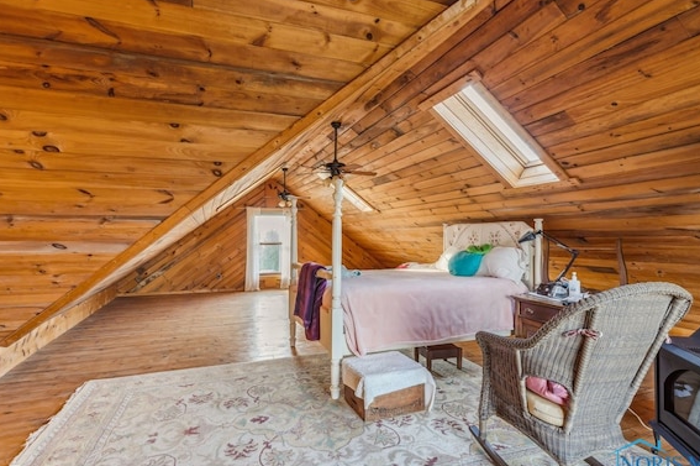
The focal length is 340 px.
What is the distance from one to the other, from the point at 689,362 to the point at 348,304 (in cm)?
197

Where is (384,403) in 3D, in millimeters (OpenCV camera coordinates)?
(236, 1163, 2287)

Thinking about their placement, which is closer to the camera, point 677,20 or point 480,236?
point 677,20

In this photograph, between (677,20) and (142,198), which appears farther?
(142,198)

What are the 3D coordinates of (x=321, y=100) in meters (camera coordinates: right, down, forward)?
(-0.16, -0.75, 1.92)

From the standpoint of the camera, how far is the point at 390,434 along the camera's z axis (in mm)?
2134

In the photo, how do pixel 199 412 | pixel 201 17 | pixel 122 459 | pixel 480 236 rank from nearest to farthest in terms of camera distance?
pixel 201 17, pixel 122 459, pixel 199 412, pixel 480 236

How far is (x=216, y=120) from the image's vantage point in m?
1.82

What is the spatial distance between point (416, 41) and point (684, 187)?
2007 mm

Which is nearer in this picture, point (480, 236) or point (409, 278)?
point (409, 278)

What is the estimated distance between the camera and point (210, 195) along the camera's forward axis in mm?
2288

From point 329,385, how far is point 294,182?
461cm

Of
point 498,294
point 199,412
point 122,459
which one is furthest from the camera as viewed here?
point 498,294

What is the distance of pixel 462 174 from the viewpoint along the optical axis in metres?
3.51

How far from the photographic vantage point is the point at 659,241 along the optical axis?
2.73 metres

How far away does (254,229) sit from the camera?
24.1 feet

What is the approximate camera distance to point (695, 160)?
1981mm

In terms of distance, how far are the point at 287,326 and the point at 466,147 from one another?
322cm

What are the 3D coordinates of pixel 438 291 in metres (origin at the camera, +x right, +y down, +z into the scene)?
(0.80, 0.52, 3.03)

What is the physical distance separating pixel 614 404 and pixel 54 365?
4463 mm

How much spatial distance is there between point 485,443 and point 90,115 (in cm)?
269

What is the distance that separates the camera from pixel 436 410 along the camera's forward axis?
2415 mm

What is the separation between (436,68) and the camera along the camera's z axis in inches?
99.8
